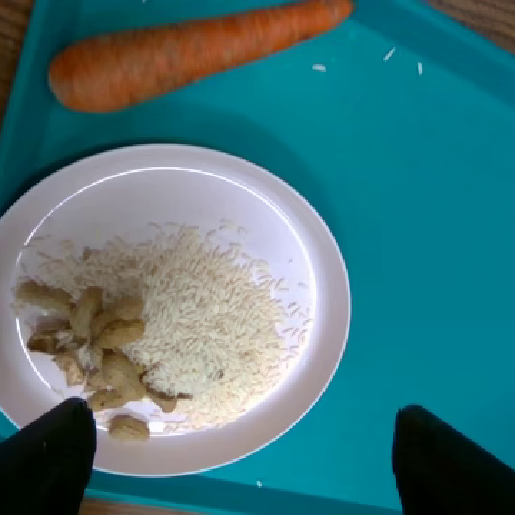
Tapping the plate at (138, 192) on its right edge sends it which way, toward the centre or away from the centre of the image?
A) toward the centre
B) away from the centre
B) away from the centre

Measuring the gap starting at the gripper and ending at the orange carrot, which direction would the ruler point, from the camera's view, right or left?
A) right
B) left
B) left

